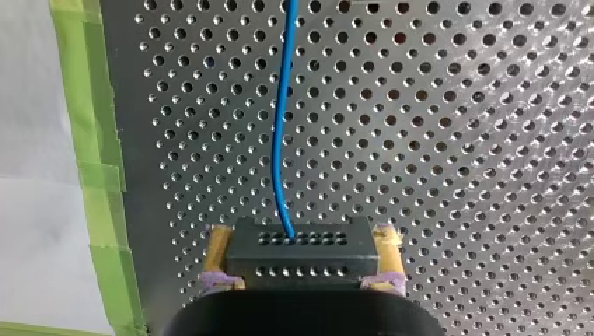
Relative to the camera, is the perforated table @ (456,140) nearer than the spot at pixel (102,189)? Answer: Yes
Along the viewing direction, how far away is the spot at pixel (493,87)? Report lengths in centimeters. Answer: Approx. 30.3 cm
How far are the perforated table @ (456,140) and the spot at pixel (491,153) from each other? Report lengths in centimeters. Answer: Approx. 2.9 cm
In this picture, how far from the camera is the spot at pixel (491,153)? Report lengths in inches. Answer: Approx. 12.8 in
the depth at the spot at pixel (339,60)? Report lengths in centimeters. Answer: Approx. 31.0 cm
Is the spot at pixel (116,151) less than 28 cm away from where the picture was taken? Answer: No
